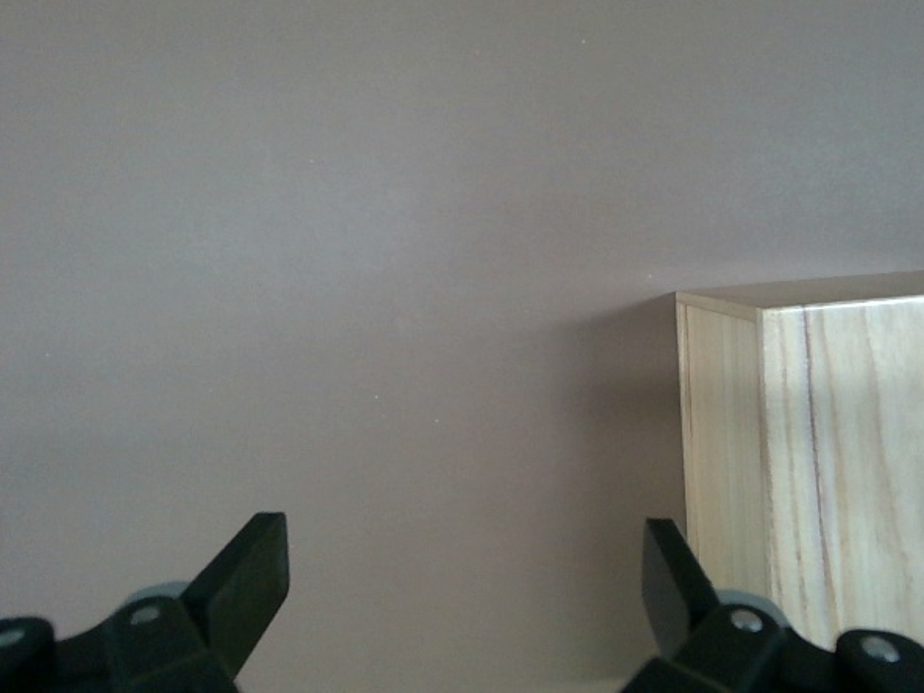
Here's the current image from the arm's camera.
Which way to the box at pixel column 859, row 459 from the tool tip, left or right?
right
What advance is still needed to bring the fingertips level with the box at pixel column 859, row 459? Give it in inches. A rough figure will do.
9 in
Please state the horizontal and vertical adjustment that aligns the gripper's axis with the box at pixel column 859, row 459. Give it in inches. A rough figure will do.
10 in right; 2 in down
